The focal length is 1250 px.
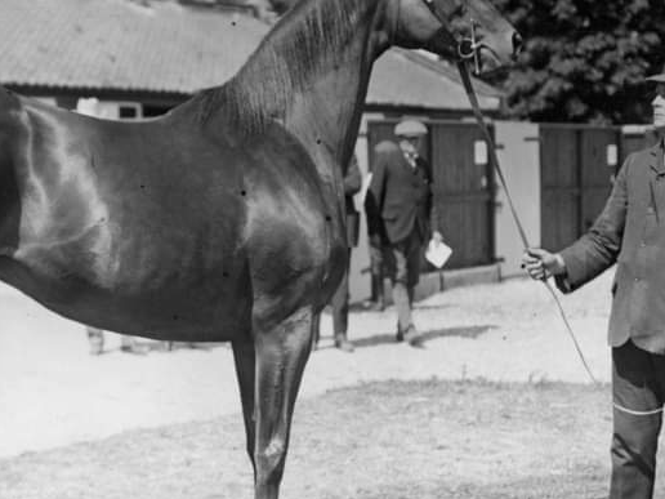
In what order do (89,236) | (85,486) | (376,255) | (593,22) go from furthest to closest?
1. (593,22)
2. (376,255)
3. (85,486)
4. (89,236)

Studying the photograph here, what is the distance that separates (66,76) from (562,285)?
792 inches

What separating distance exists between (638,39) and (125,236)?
3094 cm

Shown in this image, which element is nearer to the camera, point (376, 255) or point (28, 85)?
point (376, 255)

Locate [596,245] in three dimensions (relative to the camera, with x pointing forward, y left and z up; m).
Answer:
(5.42, -1.13, 0.02)

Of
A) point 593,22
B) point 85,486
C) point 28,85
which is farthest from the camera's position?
point 593,22

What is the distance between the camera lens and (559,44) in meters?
34.6

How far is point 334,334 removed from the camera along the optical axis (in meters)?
12.8

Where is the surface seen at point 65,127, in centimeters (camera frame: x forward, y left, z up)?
(470, 101, 46)

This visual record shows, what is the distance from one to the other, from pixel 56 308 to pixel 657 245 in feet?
7.92

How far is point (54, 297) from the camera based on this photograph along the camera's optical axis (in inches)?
185

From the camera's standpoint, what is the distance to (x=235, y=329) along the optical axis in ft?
16.2

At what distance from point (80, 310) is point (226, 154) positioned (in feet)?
2.70

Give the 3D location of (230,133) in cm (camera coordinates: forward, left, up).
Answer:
(497, 41, 46)

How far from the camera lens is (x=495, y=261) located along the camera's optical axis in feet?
65.6

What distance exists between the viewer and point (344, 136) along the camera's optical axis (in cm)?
519

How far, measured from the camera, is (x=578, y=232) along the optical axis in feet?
76.6

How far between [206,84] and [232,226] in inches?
870

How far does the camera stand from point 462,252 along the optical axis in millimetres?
19086

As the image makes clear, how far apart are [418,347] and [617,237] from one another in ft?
23.3

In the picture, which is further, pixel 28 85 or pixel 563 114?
pixel 563 114

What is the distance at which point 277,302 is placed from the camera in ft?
15.8
